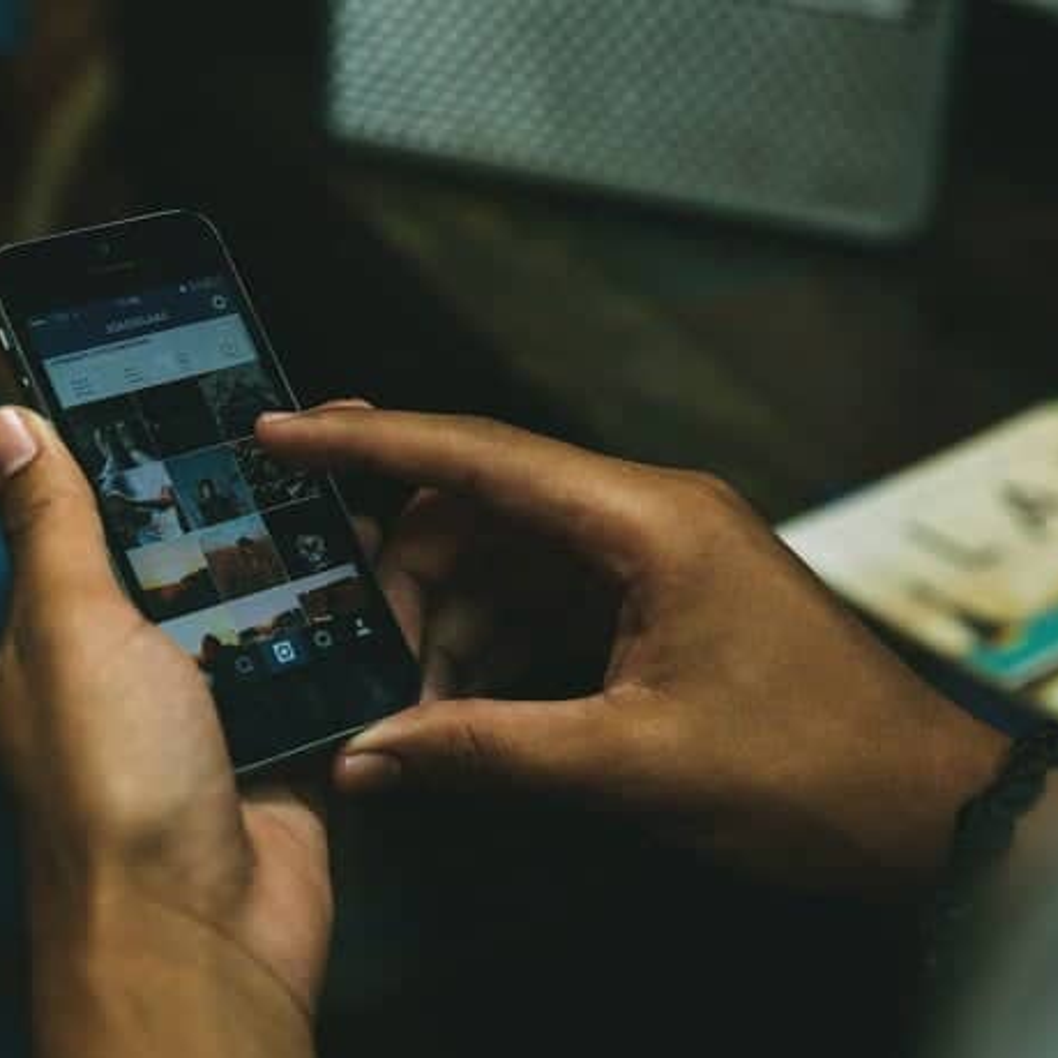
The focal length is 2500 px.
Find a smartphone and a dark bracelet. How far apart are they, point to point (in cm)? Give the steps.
Smartphone: pixel (203, 475), depth ≈ 51.9 cm
Dark bracelet: pixel (994, 833), depth ≈ 50.6 cm
Gap in the image plane ≈ 17.6 cm
Depth gap = 51.9 - 50.6 = 1.3 cm
Distance = √(gap in the image plane² + depth gap²) = √(17.6² + 1.3²) = 17.6 cm
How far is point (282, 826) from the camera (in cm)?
53.5
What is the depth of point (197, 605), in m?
0.521
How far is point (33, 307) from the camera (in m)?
0.523
